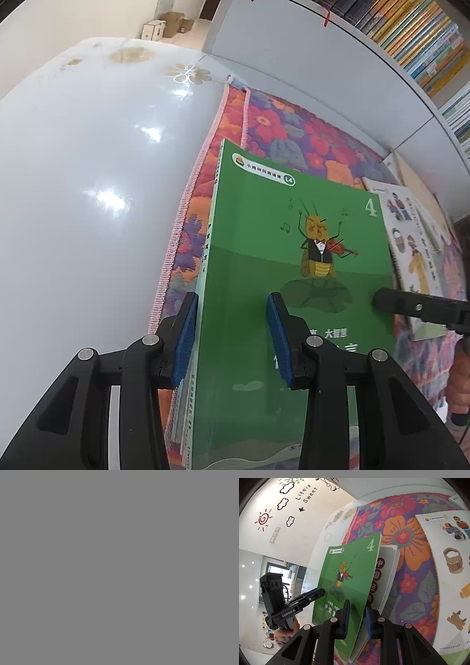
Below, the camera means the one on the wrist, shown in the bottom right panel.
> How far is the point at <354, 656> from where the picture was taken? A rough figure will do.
120 mm
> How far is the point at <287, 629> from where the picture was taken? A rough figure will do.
151 mm
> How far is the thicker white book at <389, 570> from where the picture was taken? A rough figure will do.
114 mm
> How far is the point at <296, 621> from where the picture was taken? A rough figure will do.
175 mm
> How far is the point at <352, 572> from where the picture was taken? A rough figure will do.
139 mm
